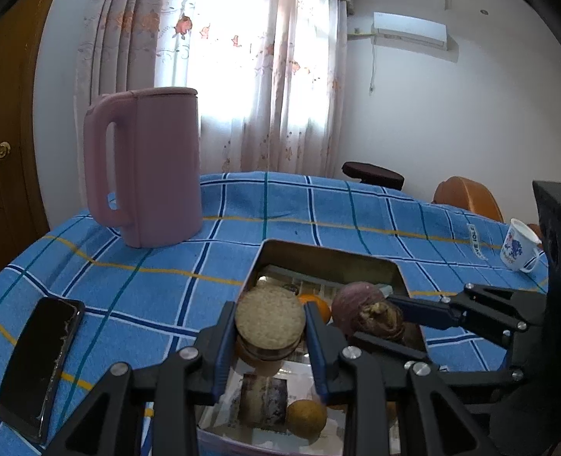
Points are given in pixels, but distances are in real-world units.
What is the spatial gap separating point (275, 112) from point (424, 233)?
1301 millimetres

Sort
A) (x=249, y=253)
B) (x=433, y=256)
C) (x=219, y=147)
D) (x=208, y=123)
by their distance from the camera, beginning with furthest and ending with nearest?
(x=219, y=147)
(x=208, y=123)
(x=433, y=256)
(x=249, y=253)

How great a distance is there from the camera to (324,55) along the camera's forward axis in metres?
1.688

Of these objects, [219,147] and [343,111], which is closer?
[219,147]

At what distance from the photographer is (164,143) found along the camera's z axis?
0.253 metres

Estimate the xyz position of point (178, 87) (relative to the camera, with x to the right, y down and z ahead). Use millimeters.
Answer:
(-122, -176, 235)

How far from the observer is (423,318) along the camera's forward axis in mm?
130

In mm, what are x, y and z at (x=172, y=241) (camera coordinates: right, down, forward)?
(-149, 17, 302)

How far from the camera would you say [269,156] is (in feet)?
4.599

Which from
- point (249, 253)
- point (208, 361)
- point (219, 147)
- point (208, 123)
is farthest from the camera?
point (219, 147)

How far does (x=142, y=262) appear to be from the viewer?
25.5cm

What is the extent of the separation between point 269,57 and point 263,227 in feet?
4.057

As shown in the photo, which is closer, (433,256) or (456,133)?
(433,256)

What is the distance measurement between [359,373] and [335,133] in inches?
97.98

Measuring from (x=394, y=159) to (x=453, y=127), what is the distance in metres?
0.804

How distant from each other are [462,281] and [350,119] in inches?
97.43

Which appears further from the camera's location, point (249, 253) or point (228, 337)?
point (249, 253)

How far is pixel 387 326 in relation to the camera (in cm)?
12.7

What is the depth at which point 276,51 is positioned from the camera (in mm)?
1158

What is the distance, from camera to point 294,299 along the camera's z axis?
0.112 m

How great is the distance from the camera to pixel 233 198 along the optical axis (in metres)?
0.408

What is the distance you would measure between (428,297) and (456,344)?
78 mm

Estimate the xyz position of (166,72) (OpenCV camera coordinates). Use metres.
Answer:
(-0.450, -0.649, 0.731)
